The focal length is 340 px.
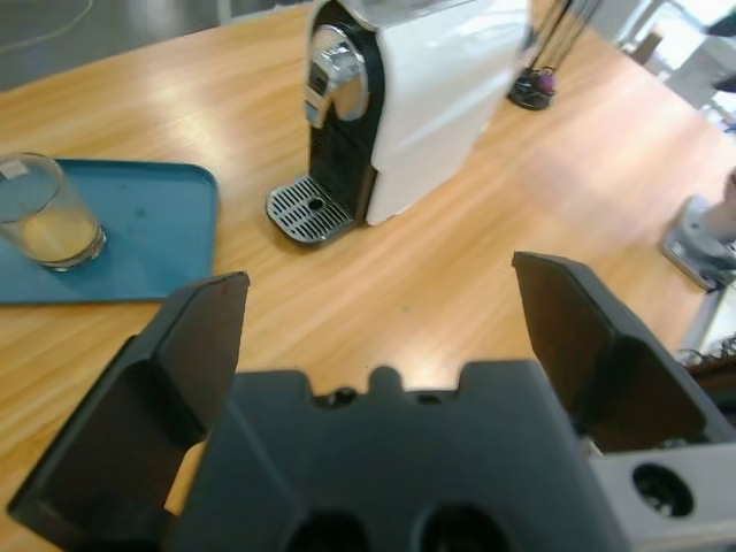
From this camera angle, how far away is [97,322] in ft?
1.032

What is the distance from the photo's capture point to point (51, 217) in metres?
0.276

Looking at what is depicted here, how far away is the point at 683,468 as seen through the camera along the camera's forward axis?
1.82 inches

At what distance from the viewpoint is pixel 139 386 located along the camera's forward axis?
2.79 inches

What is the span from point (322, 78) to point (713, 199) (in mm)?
744

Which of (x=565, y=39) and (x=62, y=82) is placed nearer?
(x=62, y=82)

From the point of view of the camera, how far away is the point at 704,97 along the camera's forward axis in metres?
1.668

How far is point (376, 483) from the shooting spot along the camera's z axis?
0.142 feet

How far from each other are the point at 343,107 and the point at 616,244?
0.448m

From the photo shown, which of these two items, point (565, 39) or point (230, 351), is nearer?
point (230, 351)

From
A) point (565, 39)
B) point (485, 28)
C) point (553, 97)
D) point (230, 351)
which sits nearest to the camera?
point (230, 351)

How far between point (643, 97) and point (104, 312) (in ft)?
3.313

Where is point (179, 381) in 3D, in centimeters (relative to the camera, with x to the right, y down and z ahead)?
(-4.5, 1.9, 7.8)

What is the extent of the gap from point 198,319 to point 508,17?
362 millimetres

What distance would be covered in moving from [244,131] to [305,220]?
0.563ft

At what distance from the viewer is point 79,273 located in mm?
328

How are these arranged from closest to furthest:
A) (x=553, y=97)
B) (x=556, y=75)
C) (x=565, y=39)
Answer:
1. (x=553, y=97)
2. (x=556, y=75)
3. (x=565, y=39)

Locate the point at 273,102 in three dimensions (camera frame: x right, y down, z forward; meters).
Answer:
(-0.143, -0.272, 0.476)

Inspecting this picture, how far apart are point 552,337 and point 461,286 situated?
32.8 cm

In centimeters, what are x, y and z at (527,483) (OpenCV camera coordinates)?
(1.9, 2.3, 4.2)

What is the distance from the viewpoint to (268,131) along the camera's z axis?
45.2cm

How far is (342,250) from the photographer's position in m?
0.403

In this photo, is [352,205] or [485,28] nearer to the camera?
[485,28]
